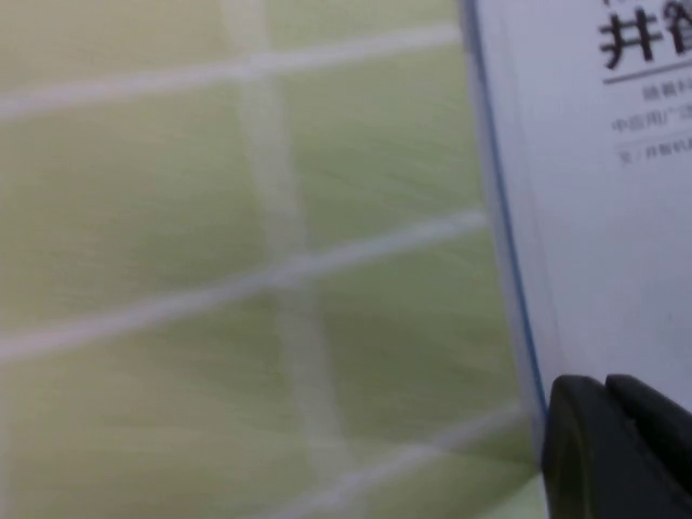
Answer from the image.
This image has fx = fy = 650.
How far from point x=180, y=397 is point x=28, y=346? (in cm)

3 centimetres

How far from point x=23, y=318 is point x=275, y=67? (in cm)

7 centimetres

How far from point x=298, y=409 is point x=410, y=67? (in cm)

8 centimetres

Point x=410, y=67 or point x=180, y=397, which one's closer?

Point x=180, y=397

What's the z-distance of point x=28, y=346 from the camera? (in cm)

11 centimetres

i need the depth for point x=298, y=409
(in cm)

13 centimetres

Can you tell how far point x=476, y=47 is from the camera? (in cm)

15 centimetres

